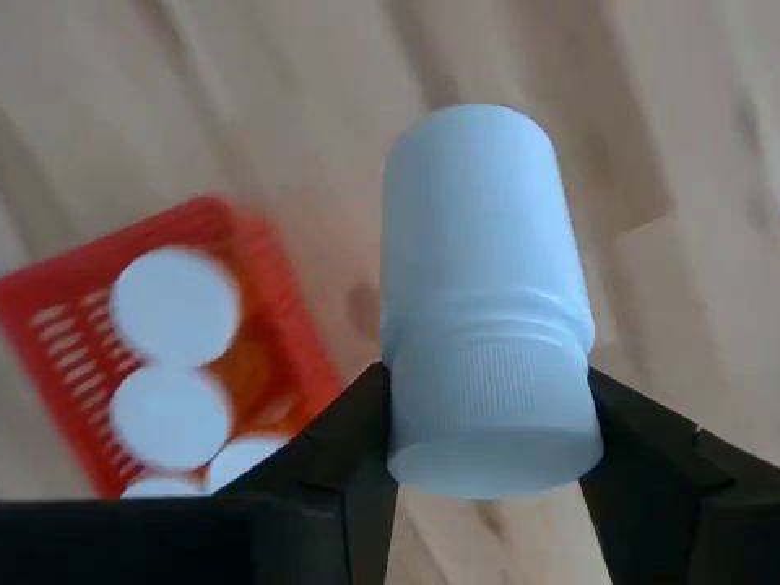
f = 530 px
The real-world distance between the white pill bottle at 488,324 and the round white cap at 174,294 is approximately 6.0 inches.
